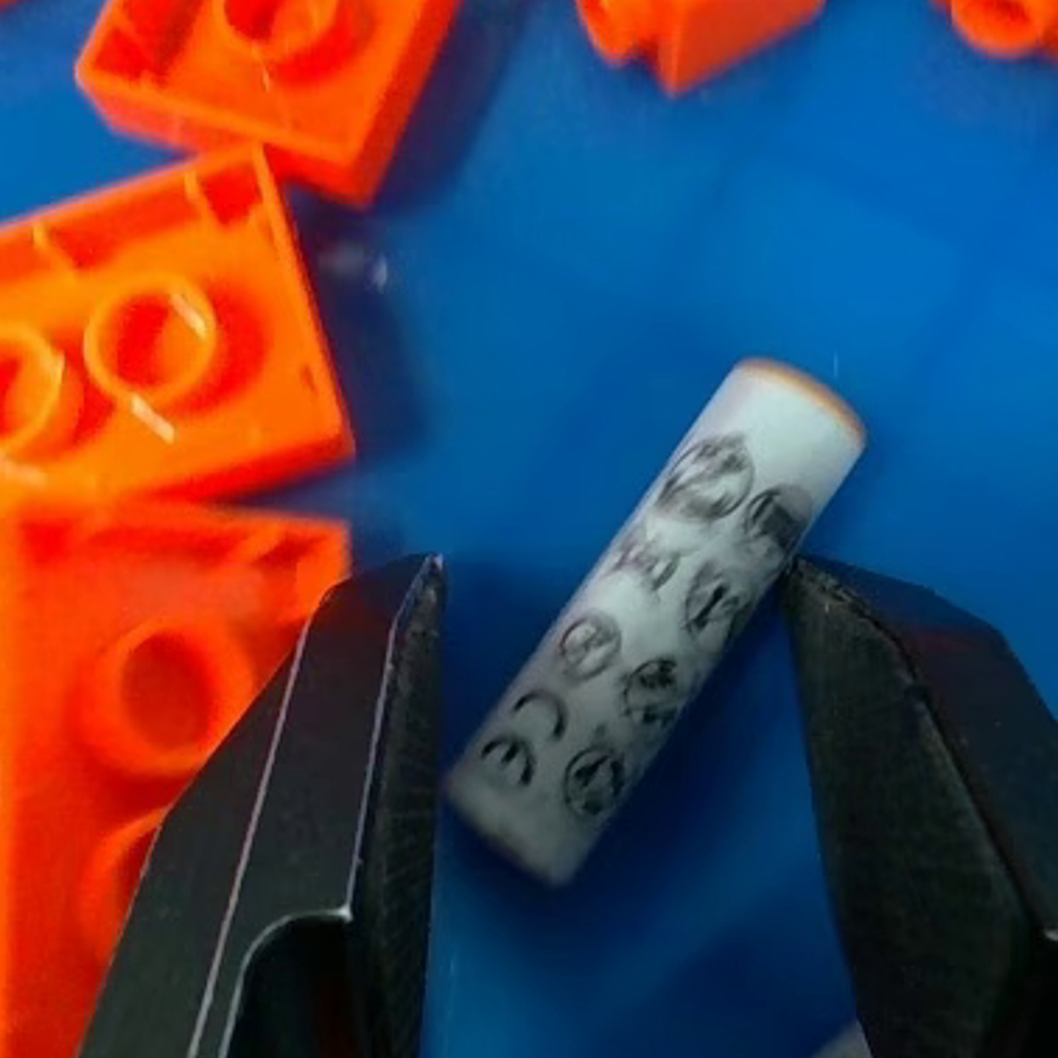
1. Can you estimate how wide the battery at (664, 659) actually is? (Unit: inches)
Just about 0.5 in.
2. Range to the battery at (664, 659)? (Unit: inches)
Roughly 3.8 in.
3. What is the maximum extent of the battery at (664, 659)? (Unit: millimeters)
About 52 mm.
